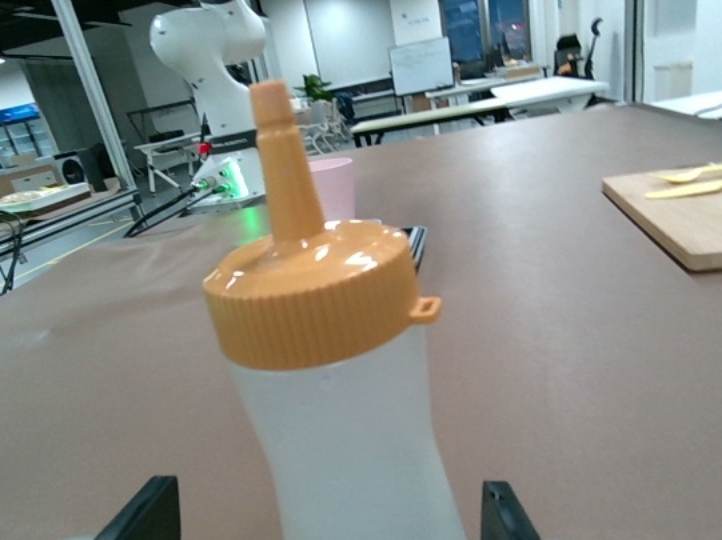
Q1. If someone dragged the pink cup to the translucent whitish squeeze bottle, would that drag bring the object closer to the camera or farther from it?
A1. Closer

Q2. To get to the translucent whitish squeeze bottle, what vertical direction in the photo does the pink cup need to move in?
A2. Down

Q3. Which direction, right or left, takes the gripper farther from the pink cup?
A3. Right

